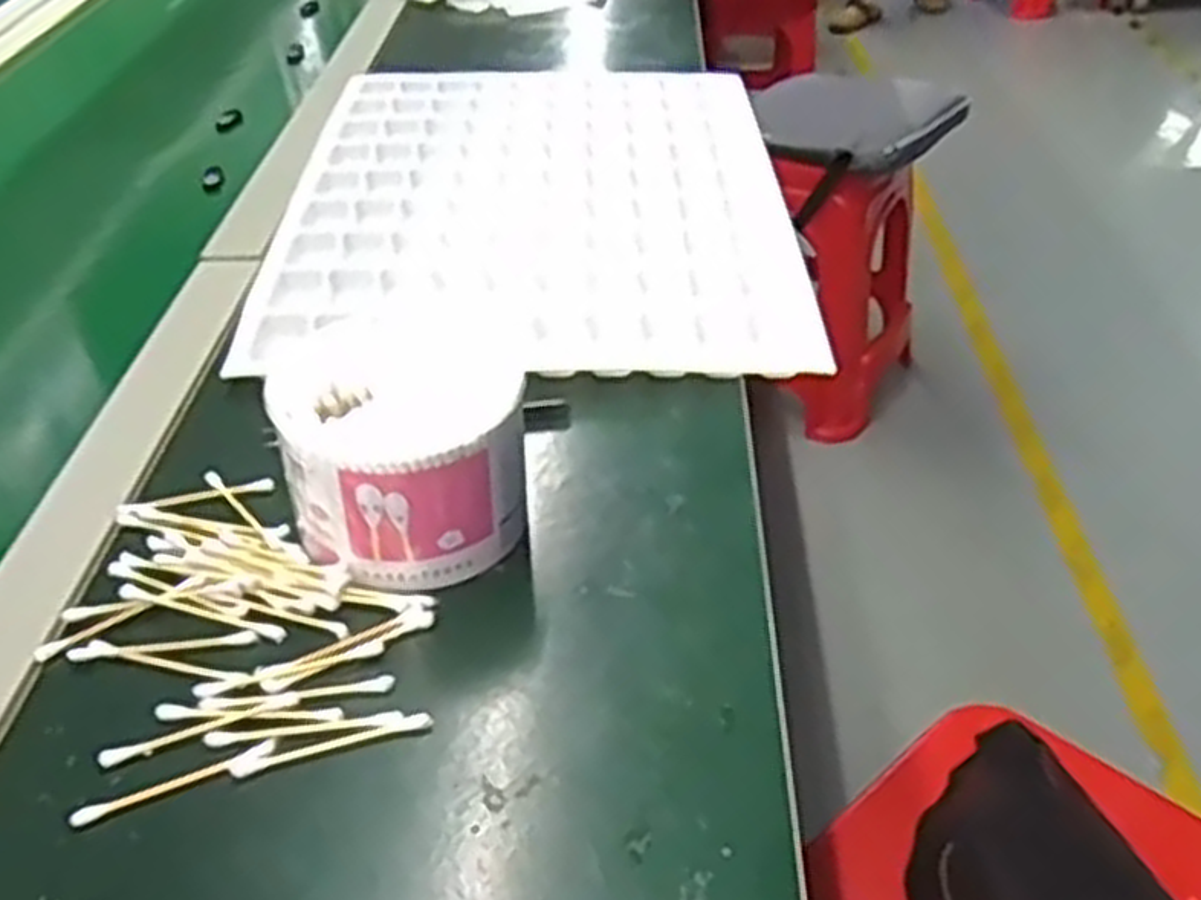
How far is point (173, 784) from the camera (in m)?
0.42
